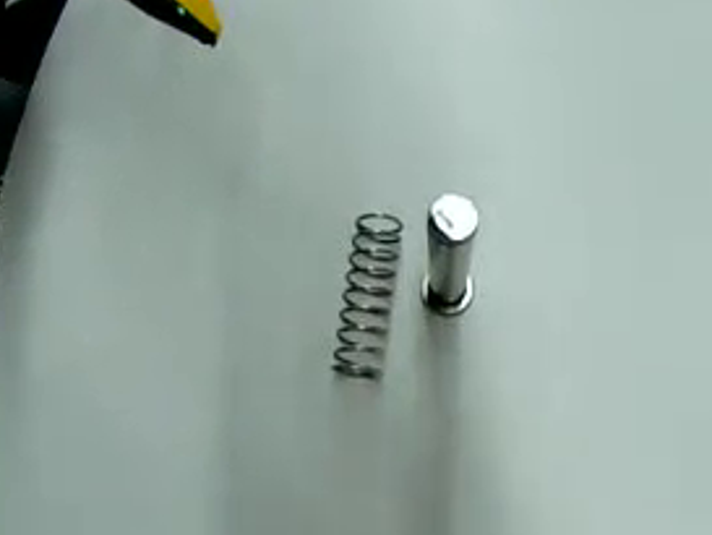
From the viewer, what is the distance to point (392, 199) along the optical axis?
192 mm

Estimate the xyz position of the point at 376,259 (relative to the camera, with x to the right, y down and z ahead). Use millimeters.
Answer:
(7, -3, 184)

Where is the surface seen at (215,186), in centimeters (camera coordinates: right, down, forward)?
(-5.4, -3.2, 20.5)

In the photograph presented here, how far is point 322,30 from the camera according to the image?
0.739ft

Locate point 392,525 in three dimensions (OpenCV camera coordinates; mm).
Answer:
(10, 79, 155)

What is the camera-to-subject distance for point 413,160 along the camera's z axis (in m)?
0.196

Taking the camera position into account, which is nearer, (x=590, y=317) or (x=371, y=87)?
(x=590, y=317)

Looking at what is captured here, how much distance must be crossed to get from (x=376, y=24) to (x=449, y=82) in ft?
0.149

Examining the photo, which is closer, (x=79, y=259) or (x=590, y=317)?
(x=590, y=317)

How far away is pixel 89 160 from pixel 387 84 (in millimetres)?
131

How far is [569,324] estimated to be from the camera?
16.8 cm

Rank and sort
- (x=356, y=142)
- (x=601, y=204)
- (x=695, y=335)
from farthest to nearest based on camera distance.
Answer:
(x=356, y=142) > (x=601, y=204) > (x=695, y=335)

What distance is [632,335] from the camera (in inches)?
6.45

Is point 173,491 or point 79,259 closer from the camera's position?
point 173,491

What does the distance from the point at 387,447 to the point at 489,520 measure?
0.039 m

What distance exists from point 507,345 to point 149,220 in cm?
14.1

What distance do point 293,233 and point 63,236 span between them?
4.09 inches

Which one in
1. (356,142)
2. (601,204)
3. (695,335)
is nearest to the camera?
(695,335)

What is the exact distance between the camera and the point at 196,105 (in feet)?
0.725

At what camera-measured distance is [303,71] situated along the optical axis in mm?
218

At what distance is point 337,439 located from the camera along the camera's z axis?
16.7 cm

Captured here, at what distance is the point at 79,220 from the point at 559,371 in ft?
0.641

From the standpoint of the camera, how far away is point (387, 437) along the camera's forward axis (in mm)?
165
